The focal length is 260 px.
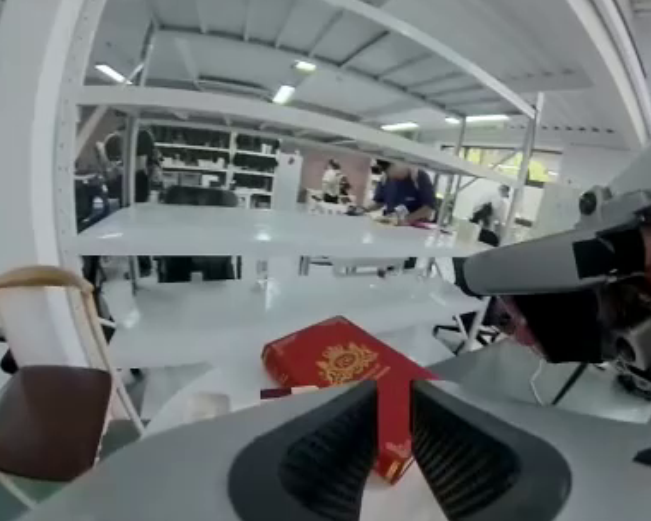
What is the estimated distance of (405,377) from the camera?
36.6 centimetres

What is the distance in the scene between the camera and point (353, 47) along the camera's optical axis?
97.2 cm

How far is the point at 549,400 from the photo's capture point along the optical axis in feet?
3.40

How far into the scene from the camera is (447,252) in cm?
116.0

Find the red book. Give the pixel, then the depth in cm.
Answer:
(341, 359), 40.5 cm

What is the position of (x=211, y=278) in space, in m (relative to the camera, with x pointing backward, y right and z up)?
(-1.618, -0.713, -0.111)

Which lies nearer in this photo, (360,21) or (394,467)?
(394,467)

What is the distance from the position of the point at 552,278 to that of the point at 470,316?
2.01 metres

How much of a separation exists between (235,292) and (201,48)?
155.60 inches

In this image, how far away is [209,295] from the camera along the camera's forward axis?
51.15 inches

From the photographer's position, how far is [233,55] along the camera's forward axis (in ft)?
11.03

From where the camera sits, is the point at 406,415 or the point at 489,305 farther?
the point at 489,305

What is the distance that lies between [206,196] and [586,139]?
5168 millimetres

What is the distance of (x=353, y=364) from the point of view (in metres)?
0.40

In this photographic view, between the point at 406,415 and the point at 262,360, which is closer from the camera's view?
the point at 406,415

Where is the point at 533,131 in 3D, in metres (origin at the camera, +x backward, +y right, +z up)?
(-1.056, 1.135, 0.753)

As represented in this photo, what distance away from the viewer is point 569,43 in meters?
0.96

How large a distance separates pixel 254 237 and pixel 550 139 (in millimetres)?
5251

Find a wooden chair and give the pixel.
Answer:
(40, 410)
